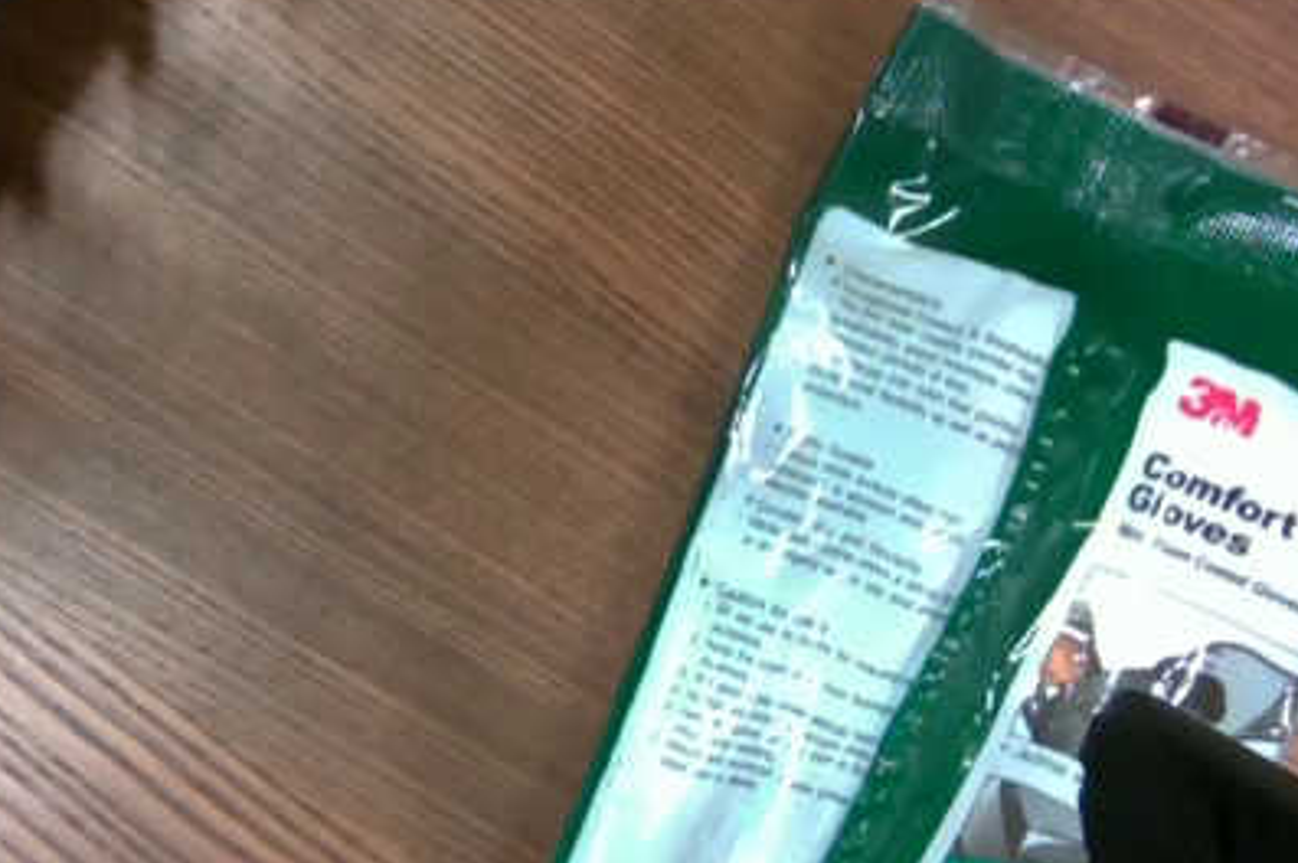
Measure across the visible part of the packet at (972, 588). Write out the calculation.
Physical size ≈ 12.8 cm
Edge pixels: (712, 468), (1291, 736)
Size in pixels = √((1291 - 712)² + (736 - 468)²) = 638 px
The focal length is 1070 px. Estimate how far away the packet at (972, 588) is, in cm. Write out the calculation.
Distance from the camera = focal length · physical size / size in pixels = 1070 · 12.8 / 638 = 21.5 cm
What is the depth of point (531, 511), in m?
0.222
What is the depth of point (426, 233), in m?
0.219
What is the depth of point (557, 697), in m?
0.224
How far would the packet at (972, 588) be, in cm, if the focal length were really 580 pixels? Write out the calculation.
Distance from the camera = focal length · physical size / size in pixels = 580 · 12.8 / 638 = 11.6 cm
